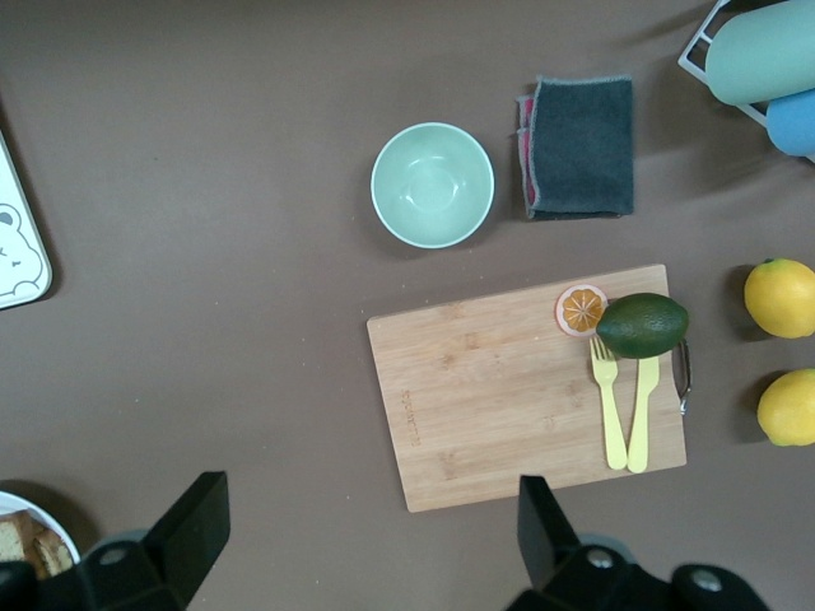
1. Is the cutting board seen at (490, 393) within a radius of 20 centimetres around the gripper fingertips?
nope
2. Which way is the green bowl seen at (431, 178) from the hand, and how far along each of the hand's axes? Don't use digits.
right by four centimetres, up by fifteen centimetres, forward by thirty-seven centimetres
